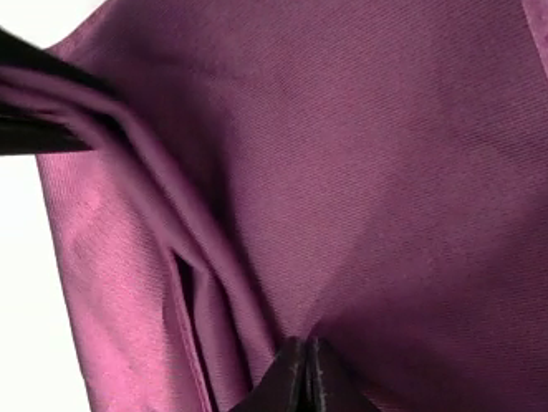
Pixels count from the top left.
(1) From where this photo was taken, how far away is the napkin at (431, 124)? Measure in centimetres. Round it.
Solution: 12 centimetres.
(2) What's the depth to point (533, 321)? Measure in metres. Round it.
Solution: 0.11 metres.
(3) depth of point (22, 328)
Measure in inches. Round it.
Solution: 10 inches.
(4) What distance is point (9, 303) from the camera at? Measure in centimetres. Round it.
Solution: 26 centimetres.
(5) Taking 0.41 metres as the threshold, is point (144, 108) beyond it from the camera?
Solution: No.
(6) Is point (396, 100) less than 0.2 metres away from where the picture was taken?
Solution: Yes.
